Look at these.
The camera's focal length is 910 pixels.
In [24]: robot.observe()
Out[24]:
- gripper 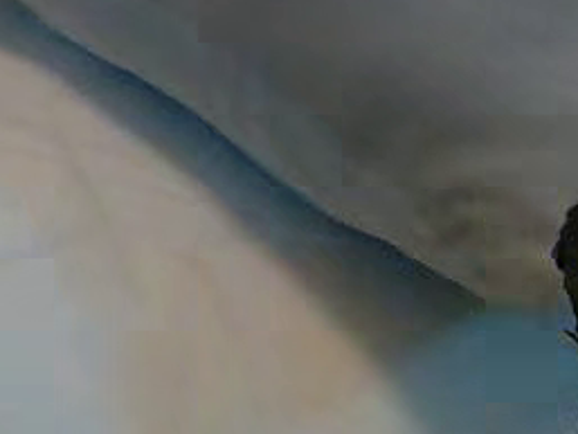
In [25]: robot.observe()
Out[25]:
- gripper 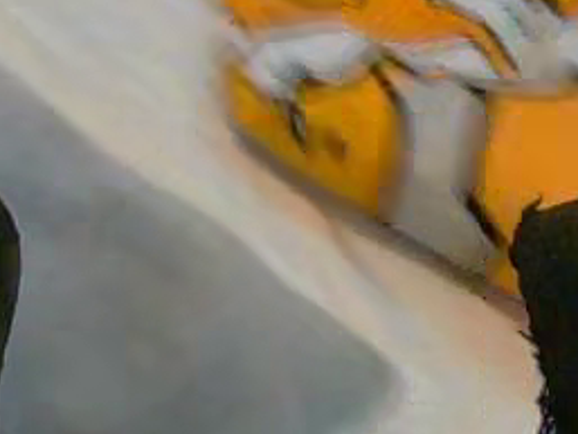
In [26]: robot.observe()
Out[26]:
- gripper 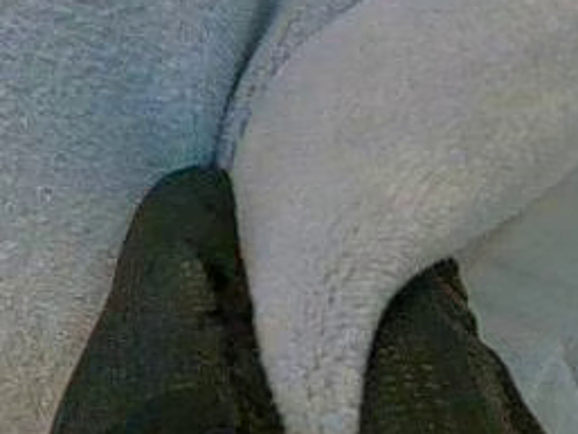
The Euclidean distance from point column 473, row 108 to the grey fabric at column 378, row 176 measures 11 millimetres.
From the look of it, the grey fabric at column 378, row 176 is 74 millimetres from the camera.
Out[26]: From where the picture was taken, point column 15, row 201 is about 92 millimetres away.
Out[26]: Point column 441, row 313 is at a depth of 70 millimetres.
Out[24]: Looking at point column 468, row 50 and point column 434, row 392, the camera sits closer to point column 468, row 50.
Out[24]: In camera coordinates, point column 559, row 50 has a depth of 249 millimetres.
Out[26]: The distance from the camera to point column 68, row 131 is 93 millimetres.
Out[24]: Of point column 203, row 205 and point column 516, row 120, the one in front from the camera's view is point column 516, row 120.
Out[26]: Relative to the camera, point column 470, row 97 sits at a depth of 79 millimetres.
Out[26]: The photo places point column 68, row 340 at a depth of 89 millimetres.
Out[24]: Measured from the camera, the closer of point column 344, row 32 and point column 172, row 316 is point column 344, row 32.
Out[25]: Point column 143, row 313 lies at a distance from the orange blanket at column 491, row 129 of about 228 millimetres.
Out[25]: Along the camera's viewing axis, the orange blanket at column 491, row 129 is 379 millimetres out.
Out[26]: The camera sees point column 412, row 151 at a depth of 75 millimetres.
